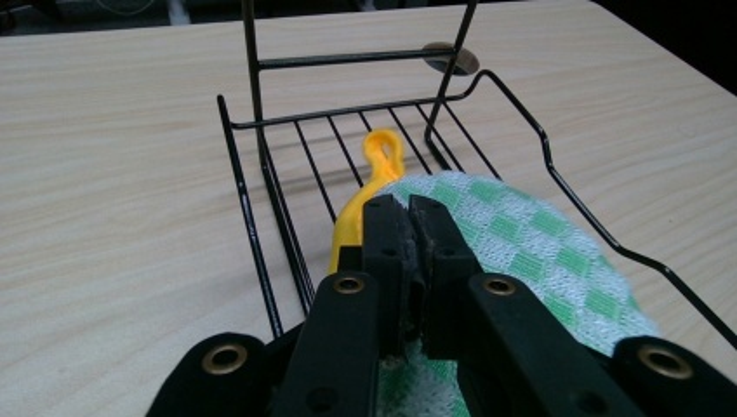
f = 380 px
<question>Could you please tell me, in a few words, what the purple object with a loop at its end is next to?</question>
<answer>It's yellow, beside the checked cloth item</answer>
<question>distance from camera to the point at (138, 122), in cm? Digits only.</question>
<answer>22.3</answer>
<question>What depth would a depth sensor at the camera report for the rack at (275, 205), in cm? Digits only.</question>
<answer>19.7</answer>
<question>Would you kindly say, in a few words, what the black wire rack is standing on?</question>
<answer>A light wood-grain tabletop</answer>
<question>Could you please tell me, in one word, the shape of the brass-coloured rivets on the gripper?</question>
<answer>Round</answer>
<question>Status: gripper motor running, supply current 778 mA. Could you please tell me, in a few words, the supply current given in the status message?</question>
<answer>778 mA</answer>
